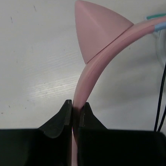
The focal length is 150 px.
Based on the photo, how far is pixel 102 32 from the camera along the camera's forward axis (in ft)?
0.367

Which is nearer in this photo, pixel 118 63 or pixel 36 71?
pixel 118 63

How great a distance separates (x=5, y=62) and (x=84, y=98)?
315 mm

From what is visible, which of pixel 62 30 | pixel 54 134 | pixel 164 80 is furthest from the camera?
pixel 62 30

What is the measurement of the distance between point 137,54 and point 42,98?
23.8 centimetres

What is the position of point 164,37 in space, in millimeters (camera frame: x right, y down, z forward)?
(169, -96, 310)

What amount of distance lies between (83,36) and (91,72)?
3.2 centimetres

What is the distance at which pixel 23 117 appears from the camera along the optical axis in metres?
0.359

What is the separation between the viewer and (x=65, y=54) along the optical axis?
34.7 cm

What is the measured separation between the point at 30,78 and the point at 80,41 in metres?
0.263

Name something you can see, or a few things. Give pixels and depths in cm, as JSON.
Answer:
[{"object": "pink cat ear", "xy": [97, 31], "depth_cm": 11.4}, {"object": "pink headband", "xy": [88, 76], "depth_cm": 11.6}]

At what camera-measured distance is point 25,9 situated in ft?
1.182

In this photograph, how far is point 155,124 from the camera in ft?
1.054

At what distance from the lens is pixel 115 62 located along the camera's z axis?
33.3cm

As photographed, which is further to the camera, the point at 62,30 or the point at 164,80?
the point at 62,30

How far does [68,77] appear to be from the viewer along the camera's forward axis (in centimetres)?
34.6

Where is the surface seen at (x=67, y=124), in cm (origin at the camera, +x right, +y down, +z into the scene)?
(-0.9, 2.4, 8.5)

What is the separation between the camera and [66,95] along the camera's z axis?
0.346 metres
